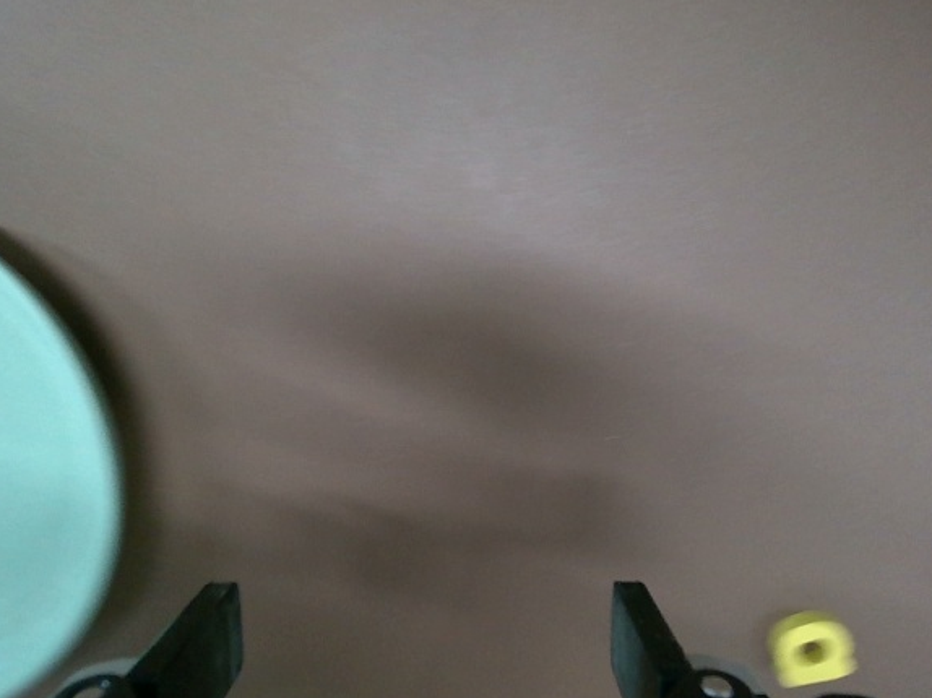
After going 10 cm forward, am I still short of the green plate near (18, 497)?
No
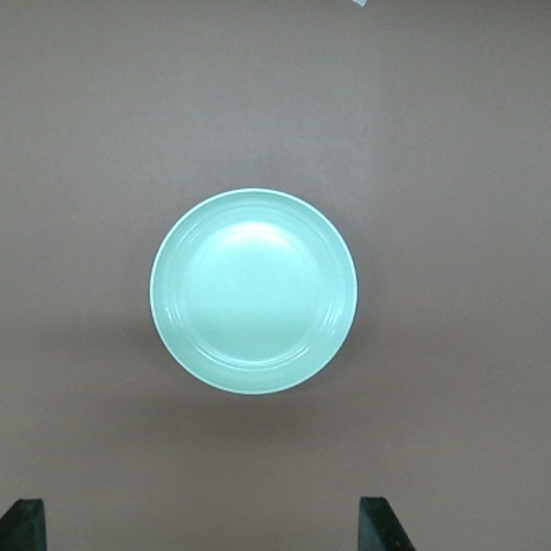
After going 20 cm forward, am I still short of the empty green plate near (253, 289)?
Yes
